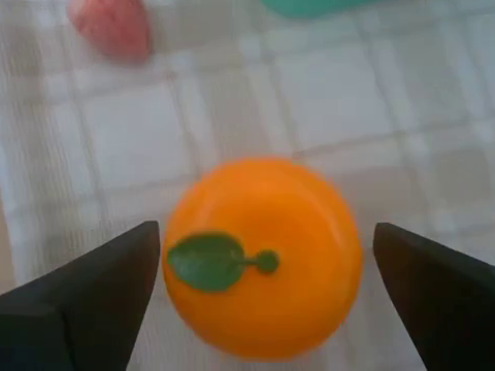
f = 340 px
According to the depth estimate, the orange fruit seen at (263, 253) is 2.8 inches from the camera.
